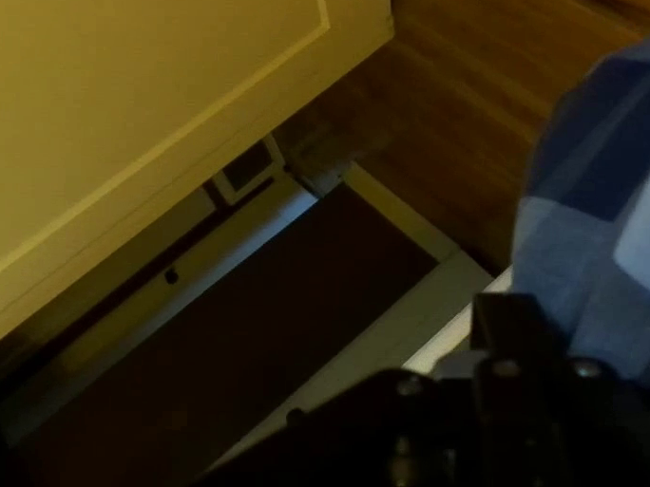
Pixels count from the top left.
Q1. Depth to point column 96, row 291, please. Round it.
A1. 3.9 meters

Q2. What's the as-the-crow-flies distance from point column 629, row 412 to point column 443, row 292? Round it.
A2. 2.8 meters

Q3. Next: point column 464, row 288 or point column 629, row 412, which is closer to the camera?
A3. point column 629, row 412

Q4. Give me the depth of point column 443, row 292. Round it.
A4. 2.9 meters

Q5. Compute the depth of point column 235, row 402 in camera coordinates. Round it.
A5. 3.1 meters

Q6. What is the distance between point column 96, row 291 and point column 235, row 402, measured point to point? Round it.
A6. 1.2 meters

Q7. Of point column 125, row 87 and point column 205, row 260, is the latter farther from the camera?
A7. yep

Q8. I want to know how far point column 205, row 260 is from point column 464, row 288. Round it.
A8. 1.7 meters

